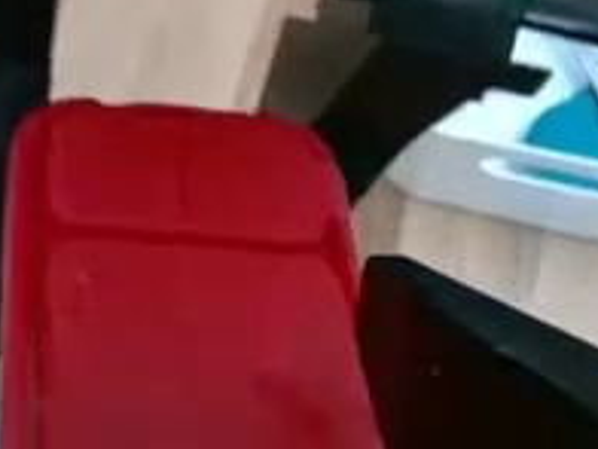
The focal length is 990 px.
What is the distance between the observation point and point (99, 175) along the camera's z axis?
13.3cm

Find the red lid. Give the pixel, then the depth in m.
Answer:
(178,331), 0.122 m

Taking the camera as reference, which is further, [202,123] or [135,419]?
[202,123]

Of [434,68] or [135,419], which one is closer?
[135,419]

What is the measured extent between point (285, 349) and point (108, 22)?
1.140 ft

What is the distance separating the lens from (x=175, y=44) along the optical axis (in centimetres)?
44.4

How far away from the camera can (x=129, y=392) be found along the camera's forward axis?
11.6 centimetres

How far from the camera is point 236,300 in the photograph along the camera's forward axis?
0.420 feet

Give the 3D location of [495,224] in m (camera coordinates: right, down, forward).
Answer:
(0.075, -0.001, 0.424)

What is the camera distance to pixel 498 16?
0.16 m

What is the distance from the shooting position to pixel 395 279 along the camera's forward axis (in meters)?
0.10

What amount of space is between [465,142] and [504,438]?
0.914 feet

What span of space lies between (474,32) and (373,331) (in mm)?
65

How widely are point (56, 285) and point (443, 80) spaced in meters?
0.07

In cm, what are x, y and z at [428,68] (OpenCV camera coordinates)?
(1.9, -2.4, 15.6)

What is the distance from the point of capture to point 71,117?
0.14 meters

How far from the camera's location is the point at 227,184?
13.9cm

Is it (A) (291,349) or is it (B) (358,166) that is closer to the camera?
(A) (291,349)
